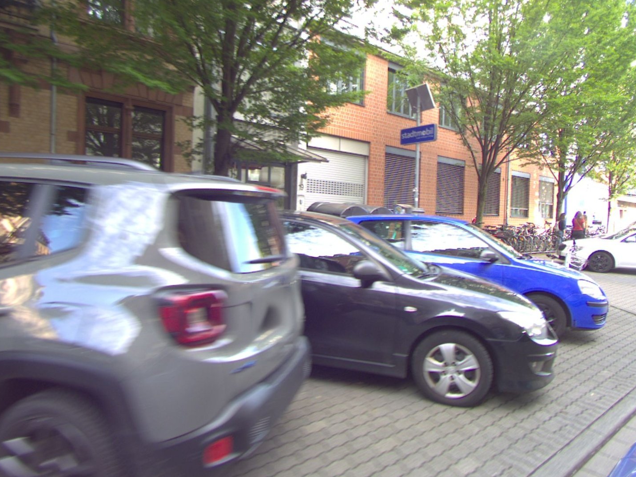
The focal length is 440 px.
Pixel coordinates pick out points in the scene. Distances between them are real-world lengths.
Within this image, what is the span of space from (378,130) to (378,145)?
55 centimetres

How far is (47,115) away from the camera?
30.7 feet

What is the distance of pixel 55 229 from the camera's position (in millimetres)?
1890

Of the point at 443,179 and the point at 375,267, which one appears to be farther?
the point at 443,179

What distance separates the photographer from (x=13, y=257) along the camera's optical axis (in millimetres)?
1888

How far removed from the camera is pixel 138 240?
1.82m

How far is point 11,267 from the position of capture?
1.90 meters

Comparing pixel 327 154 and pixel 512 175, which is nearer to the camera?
pixel 327 154

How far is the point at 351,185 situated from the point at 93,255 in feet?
48.8

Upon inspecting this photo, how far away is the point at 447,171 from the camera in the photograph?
74.4 feet

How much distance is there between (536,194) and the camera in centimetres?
2661

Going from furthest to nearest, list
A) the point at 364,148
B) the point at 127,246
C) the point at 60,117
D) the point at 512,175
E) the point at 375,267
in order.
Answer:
the point at 512,175 → the point at 364,148 → the point at 60,117 → the point at 375,267 → the point at 127,246

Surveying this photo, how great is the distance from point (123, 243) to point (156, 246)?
16cm

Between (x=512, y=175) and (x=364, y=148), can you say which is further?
(x=512, y=175)

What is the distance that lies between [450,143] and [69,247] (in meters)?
20.1

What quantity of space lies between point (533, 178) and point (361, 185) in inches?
562

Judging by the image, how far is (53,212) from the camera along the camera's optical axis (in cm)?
193

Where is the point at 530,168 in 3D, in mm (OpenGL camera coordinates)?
(12209, 3878, -25831)

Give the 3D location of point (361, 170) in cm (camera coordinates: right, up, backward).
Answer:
(166, 250, -1678)

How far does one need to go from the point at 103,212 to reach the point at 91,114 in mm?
12414

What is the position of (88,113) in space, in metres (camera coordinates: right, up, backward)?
(-6.64, 3.46, -12.34)

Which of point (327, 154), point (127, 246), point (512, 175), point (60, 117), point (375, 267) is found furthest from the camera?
point (512, 175)

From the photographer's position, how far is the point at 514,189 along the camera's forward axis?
2479 cm
